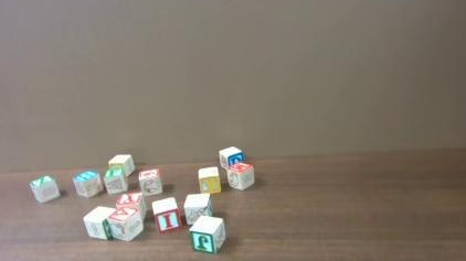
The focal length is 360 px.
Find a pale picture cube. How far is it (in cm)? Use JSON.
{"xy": [208, 234], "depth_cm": 39.9}
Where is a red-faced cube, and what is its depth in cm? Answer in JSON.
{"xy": [125, 219], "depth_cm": 44.1}
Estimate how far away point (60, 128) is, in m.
0.650
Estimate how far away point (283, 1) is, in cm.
53.1
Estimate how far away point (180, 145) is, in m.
0.646
